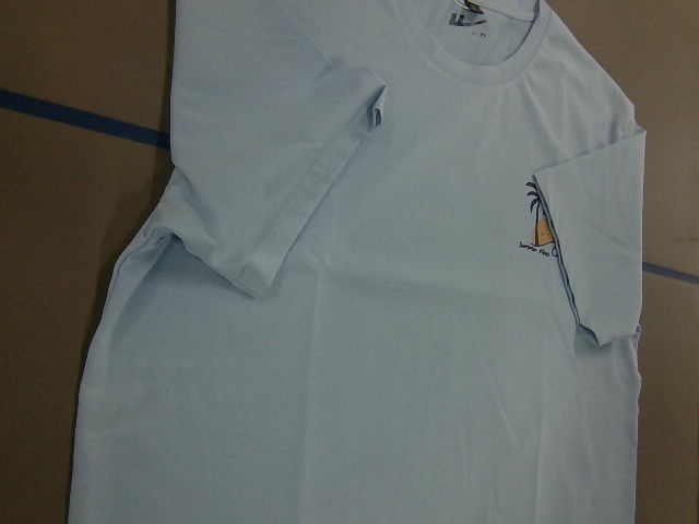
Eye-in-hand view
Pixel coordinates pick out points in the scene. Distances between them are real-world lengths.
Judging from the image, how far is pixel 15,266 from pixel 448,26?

36.7 centimetres

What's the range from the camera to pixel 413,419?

38.6 centimetres

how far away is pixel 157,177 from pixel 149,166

0.8 centimetres

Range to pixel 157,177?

30.7 centimetres

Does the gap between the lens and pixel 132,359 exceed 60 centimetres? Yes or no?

no

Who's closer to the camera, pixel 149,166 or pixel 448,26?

pixel 149,166

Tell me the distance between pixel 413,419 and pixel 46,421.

24.3 centimetres

